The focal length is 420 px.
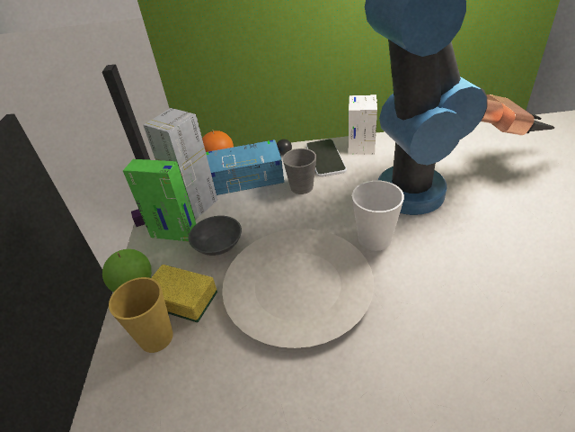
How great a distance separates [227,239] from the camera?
2.720 ft

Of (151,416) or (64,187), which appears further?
(64,187)

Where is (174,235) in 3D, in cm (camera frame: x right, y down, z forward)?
(-22.4, 3.8, 83.7)

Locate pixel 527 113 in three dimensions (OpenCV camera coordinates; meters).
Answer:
(0.463, -0.196, 0.809)

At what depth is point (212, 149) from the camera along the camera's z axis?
99.3 cm

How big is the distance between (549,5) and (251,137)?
0.968 m

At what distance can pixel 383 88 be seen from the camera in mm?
1347

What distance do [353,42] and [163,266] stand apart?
0.888 metres

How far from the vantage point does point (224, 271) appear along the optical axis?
2.534 feet

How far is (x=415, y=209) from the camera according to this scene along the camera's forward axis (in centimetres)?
82.6

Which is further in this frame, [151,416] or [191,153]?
[191,153]

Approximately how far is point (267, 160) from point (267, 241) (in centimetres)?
20.8

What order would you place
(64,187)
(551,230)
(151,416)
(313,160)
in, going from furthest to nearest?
(64,187), (313,160), (551,230), (151,416)

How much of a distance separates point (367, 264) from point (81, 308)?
0.887m

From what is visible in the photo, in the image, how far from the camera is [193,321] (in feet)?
2.278

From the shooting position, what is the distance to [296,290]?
719mm

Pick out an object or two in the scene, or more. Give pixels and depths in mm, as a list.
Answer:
- box (245,166): 913 mm
- plate (297,288): 722 mm
- cup (375,222): 719 mm

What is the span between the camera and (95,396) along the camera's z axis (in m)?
0.611
